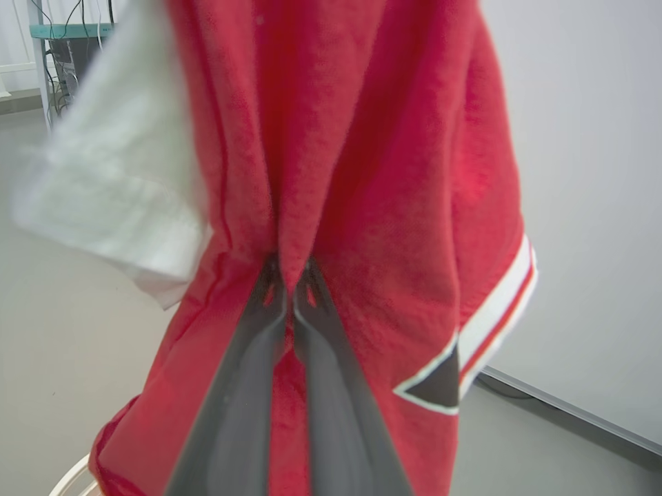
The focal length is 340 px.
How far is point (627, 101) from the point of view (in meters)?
0.386

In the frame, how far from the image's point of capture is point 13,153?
1.314 m

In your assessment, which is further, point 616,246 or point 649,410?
point 649,410

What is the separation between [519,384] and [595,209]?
32.4 centimetres

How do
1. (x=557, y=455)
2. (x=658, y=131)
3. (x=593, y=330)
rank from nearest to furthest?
(x=658, y=131), (x=593, y=330), (x=557, y=455)

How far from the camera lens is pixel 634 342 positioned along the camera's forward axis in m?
0.490

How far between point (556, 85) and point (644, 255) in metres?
0.236

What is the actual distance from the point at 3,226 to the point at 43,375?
0.655 metres

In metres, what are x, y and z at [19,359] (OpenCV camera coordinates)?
(-0.604, 0.218, 0.577)

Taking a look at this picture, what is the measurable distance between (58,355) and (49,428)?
161 millimetres

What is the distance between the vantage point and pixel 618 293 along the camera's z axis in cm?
47.4

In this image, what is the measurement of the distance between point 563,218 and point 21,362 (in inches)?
36.94

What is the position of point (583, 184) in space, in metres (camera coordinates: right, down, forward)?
(0.308, -0.079, 0.440)

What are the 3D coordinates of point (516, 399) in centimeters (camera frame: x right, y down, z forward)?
(35.6, 29.4, 68.4)

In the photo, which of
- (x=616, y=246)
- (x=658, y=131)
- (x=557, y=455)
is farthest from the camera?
(x=557, y=455)

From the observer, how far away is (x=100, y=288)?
760 millimetres

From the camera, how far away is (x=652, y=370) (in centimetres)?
49.5

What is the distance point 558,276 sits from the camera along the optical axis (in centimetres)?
50.2

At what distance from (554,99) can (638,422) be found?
1.635 feet

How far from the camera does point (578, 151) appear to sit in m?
0.428

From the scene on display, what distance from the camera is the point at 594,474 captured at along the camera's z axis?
583mm

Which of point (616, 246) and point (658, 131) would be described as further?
point (616, 246)
